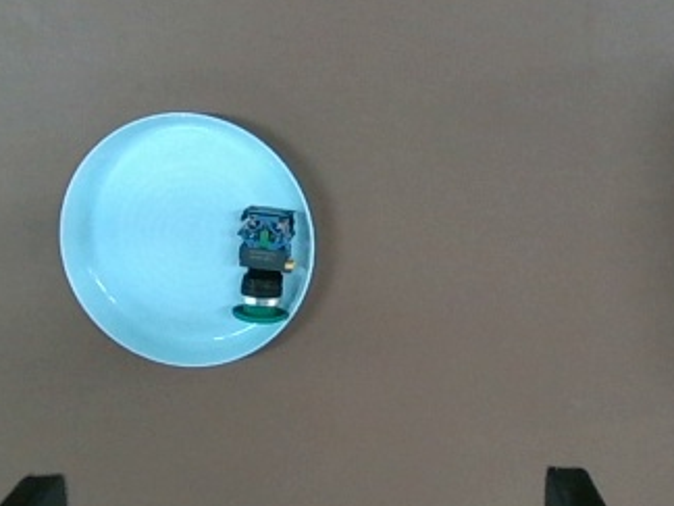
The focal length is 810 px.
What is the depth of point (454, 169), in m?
0.57
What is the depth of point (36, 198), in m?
0.60
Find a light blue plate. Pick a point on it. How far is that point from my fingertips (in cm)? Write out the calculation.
Where the fingertips would meet: at (311, 484), depth ≈ 16.4 cm
Light blue plate: at (159, 196), depth ≈ 58.5 cm
Forward = object depth - fingertip depth = 58.5 - 16.4 = 42.1 cm
Right of the fingertips ≈ -13.7 cm
Down from the fingertips ≈ -5.0 cm
Straight-line distance = sqrt(forward^2 + right^2 + down^2) = sqrt(42.1^2 + (-13.7)^2 + (-5.0)^2) = 44.6 cm
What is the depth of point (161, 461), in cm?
62.0
